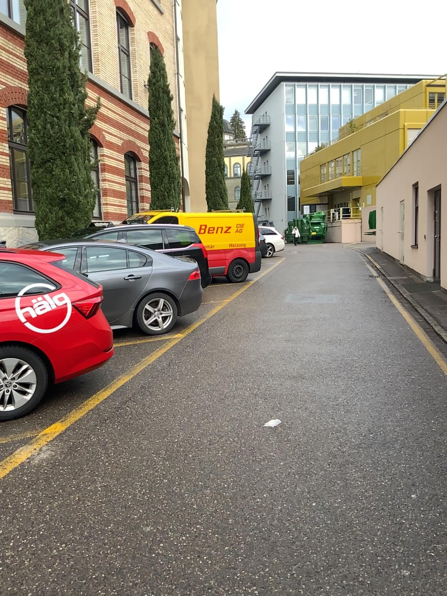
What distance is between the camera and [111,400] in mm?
4449

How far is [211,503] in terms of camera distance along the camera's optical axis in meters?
2.83

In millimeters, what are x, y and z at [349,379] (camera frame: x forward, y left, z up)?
(4820, -1231, -856)

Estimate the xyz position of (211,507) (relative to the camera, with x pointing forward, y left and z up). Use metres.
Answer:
(2.78, 0.06, -1.21)

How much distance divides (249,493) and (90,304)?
241 cm

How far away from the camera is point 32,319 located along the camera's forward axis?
4.12 meters

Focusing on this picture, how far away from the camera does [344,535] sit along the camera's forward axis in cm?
251

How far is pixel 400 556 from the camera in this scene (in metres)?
2.35

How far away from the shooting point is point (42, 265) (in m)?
4.50

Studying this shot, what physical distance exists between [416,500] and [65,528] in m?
1.94

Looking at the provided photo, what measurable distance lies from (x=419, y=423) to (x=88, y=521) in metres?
2.54

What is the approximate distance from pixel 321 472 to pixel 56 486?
165 centimetres

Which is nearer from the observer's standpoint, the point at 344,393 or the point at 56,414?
the point at 56,414

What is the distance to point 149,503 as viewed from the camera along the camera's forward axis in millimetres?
2842

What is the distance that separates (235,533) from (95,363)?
249cm

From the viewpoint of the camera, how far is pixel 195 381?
483cm

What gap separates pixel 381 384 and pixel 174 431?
207cm

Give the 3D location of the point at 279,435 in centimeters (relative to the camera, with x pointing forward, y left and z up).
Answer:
(371, -43, -108)

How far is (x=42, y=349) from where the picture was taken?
13.7 feet
